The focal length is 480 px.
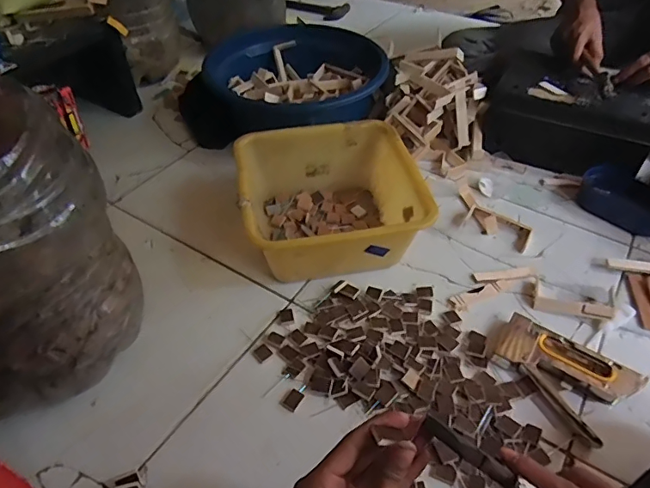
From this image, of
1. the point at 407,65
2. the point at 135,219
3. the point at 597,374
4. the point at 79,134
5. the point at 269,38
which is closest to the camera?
the point at 597,374

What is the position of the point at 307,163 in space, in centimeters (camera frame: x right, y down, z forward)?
(-3.0, -13.9, 83.7)

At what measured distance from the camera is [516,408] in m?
0.592

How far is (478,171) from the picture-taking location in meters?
0.896

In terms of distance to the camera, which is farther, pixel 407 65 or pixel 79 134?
pixel 407 65

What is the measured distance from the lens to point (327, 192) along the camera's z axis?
0.868 metres

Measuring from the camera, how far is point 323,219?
81.4 cm

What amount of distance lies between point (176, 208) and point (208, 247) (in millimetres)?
119

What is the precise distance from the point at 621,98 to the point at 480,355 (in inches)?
21.41

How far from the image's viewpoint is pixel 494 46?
1.056 m

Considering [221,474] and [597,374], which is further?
[597,374]

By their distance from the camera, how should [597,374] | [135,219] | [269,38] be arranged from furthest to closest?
[269,38], [135,219], [597,374]

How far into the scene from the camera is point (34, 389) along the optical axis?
1.704ft

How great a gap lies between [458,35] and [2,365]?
103.4 cm

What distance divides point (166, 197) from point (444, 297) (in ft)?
1.679

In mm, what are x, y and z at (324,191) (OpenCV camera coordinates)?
(-1, -95, 869)

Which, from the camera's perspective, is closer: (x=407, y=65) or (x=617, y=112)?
(x=617, y=112)

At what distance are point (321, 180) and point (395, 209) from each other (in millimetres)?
158

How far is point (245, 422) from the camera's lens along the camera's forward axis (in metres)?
0.582

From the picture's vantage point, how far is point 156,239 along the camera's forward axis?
79.1 cm

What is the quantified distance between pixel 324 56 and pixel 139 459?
834 millimetres

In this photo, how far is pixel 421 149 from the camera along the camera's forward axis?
92.2 centimetres

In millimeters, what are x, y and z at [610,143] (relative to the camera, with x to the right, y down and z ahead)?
(488, -173, 829)
